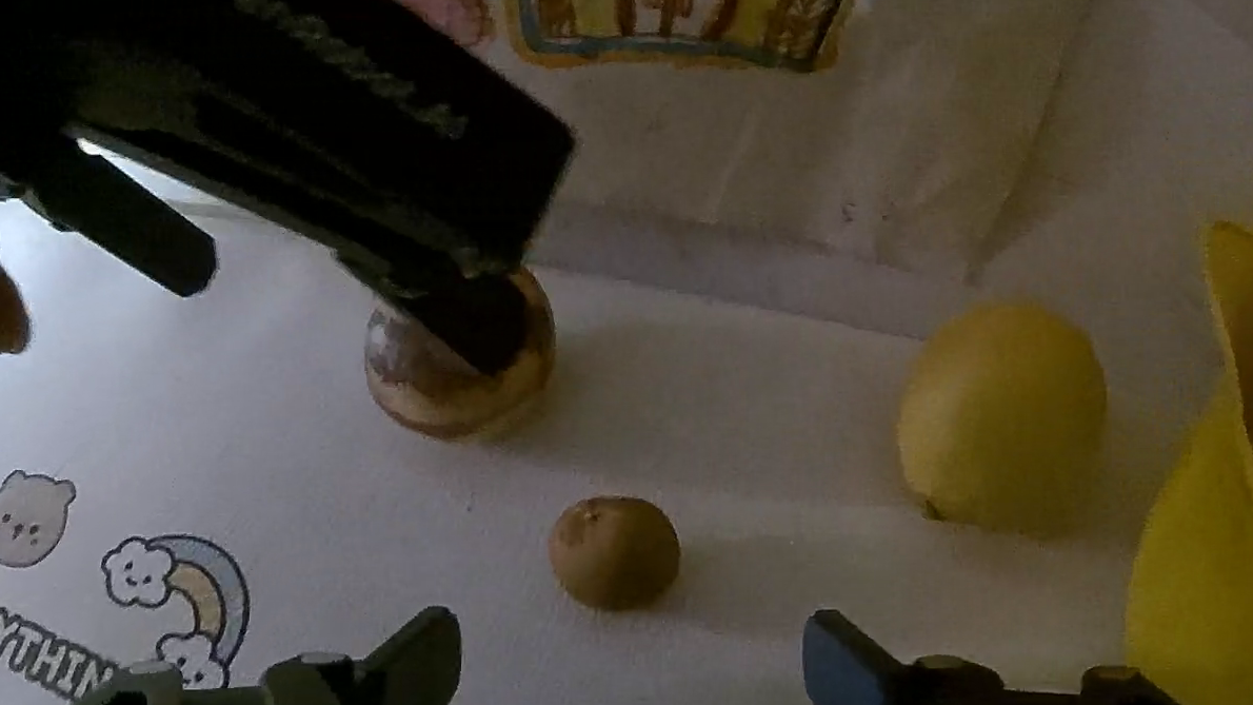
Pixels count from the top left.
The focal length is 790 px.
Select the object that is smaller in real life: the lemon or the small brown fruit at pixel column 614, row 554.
small brown fruit
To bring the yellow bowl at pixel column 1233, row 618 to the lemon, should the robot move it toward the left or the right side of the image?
left
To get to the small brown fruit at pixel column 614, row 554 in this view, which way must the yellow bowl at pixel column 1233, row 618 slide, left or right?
left
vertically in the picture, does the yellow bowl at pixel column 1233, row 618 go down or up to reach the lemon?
up
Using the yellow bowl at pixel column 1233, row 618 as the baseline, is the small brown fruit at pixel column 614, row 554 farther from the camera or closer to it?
farther
